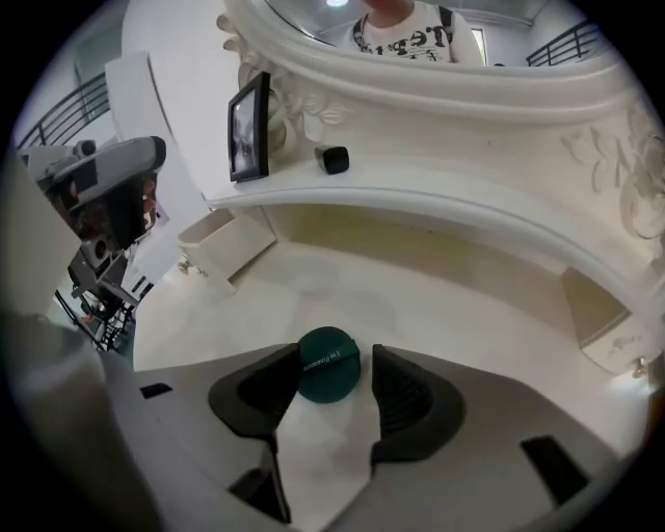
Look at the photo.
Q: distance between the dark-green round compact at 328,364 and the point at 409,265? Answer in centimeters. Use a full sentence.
The 3D distance between the dark-green round compact at 328,364 and the point at 409,265 comes to 12.7 cm.
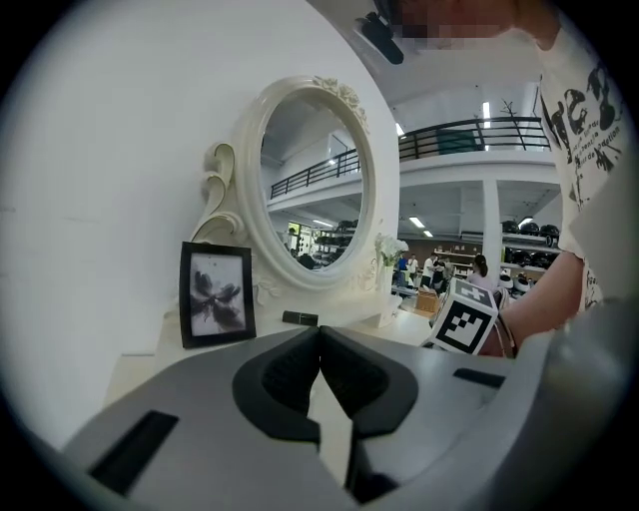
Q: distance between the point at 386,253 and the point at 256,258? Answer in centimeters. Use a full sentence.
The 3D distance between the point at 386,253 and the point at 256,258 comes to 55.8 cm.
